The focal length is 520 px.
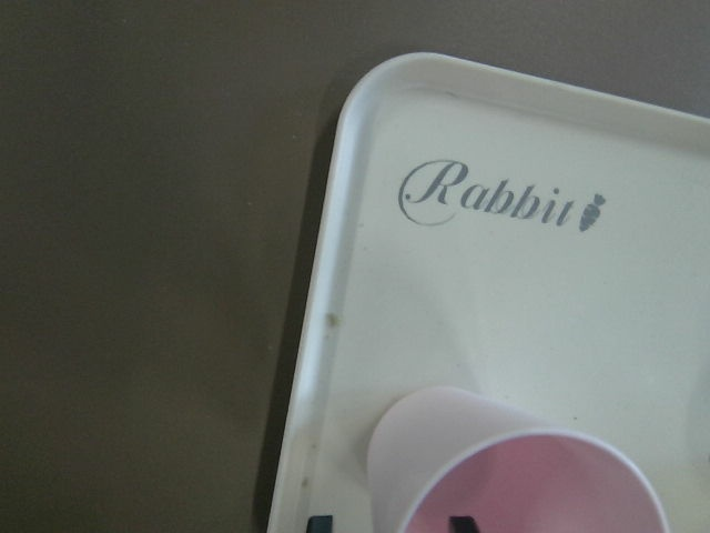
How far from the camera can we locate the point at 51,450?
18.9cm

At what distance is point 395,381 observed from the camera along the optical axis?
20.7cm

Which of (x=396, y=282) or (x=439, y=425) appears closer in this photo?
(x=439, y=425)

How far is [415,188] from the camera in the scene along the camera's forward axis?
0.676ft

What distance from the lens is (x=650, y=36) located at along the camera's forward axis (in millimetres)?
222

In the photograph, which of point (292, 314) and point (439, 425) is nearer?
point (439, 425)

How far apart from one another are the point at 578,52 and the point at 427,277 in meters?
0.115

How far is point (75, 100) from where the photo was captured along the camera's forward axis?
18.7 cm

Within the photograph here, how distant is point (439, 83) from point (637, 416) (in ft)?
0.539

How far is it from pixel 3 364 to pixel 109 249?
0.182 feet

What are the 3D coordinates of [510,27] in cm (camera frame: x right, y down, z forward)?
(6.4, -10.0, 21.2)

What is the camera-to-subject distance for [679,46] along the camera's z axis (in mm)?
224

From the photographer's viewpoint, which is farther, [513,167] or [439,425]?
[513,167]

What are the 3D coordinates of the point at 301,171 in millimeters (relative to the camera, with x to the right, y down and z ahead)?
(-21, -38, 200)

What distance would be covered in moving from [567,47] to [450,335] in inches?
5.14

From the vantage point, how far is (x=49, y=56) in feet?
0.609

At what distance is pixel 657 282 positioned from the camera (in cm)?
22.3

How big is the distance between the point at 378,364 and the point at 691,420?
0.144 metres

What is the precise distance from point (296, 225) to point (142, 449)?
0.102m

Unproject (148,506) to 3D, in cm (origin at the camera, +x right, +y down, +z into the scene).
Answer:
(-7.8, 8.9, 19.4)

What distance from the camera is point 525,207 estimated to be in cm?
21.3
